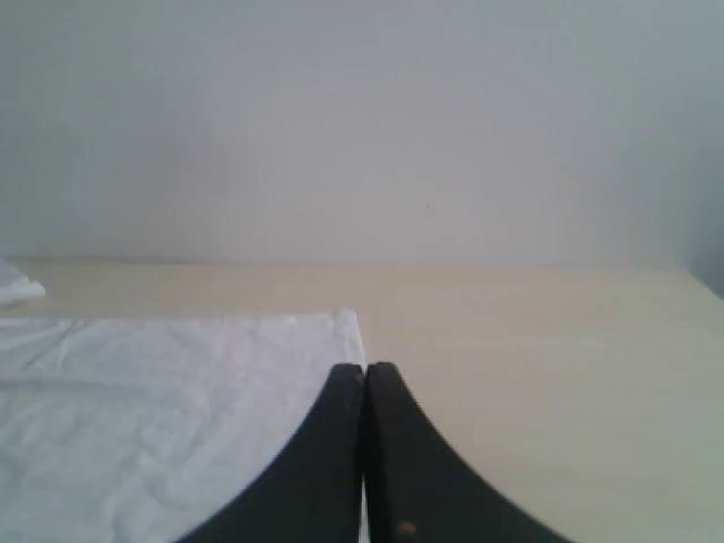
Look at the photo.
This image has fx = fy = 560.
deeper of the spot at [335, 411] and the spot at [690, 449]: the spot at [690, 449]
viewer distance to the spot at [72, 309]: 588 mm
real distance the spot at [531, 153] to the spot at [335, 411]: 586 mm
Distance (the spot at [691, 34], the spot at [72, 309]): 691 mm
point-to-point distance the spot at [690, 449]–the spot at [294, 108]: 479 mm
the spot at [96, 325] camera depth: 559 mm
